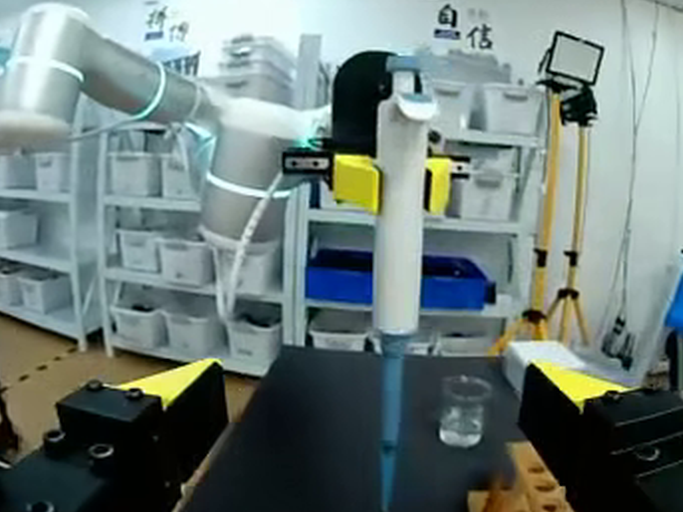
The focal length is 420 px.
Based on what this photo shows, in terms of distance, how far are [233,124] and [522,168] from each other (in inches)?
82.19

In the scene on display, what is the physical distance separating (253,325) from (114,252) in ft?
3.78

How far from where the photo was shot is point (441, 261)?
236.6 cm

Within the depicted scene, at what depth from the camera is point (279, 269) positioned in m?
2.13

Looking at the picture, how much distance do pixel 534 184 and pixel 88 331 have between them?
287.7 centimetres

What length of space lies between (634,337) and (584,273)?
0.65 m

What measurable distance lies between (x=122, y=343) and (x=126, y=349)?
0.509 feet

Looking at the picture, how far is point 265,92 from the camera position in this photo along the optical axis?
6.458ft

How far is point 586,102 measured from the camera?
5.616ft

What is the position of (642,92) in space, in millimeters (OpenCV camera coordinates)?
(1995, -1057, 2116)

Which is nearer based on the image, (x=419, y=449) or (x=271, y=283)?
(x=419, y=449)

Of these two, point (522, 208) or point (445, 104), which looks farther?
point (522, 208)

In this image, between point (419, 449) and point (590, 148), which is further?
point (590, 148)

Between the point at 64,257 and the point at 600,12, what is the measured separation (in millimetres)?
3942

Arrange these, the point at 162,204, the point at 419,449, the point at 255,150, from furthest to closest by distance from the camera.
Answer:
the point at 162,204 → the point at 419,449 → the point at 255,150

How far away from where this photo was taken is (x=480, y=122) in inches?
74.39

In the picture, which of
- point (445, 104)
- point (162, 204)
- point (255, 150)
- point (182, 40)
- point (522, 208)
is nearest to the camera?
point (255, 150)

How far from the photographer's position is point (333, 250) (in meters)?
2.48

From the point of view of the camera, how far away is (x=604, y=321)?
7.787 feet

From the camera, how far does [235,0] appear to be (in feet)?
7.71

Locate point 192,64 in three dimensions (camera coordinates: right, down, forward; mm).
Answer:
(-1009, -1228, 2442)

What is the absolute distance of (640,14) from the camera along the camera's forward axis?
201.6 centimetres

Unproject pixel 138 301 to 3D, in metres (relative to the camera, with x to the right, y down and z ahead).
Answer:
(-1.317, 0.315, 2.494)
